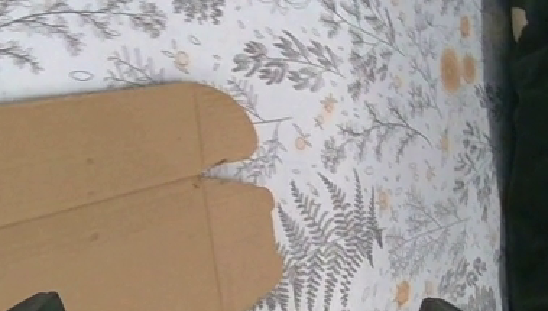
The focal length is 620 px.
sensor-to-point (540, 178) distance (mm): 619
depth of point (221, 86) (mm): 361
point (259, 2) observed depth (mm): 389
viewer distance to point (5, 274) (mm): 256
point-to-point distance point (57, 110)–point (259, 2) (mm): 157
